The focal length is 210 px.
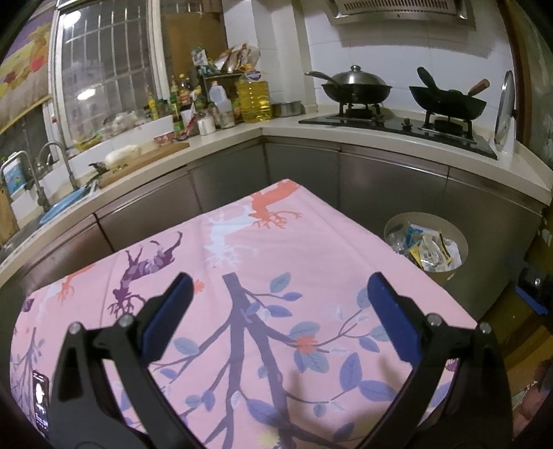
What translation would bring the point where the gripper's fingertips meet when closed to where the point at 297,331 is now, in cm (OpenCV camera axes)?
(2.4, 11.4, 12.4)

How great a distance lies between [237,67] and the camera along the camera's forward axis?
0.995 metres

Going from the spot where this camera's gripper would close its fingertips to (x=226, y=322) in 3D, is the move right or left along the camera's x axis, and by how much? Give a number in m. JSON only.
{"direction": "left", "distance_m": 0.077}

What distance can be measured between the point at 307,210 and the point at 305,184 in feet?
1.370

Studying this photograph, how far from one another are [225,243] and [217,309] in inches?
6.13

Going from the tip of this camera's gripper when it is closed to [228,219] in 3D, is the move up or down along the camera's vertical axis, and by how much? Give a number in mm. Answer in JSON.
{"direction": "up", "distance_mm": 35}

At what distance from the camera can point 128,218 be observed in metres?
0.588

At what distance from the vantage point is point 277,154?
2.956 ft

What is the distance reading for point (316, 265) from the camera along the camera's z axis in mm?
345

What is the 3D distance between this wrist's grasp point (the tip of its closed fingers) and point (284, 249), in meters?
0.257

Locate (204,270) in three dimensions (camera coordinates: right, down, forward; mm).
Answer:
(-137, 94, 362)

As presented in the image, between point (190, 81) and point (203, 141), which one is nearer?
point (203, 141)

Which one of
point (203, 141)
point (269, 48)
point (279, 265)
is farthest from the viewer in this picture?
point (269, 48)

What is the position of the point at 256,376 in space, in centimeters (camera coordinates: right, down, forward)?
(-2.8, 19.2, 20.6)

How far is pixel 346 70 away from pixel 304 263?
113.8 centimetres

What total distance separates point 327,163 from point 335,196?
0.423ft

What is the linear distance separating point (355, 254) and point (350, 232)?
0.056 metres

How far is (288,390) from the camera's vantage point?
0.190 meters

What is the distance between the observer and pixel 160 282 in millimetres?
345

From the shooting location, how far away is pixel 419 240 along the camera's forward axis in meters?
0.402

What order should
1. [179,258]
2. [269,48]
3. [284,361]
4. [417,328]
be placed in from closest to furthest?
[417,328] → [284,361] → [179,258] → [269,48]

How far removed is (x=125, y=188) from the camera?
1.814 feet

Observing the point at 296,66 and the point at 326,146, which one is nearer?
the point at 326,146

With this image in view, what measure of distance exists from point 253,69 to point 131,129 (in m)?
0.737

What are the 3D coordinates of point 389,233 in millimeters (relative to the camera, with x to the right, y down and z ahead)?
(256, 35, 454)

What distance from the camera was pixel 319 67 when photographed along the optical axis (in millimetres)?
1040
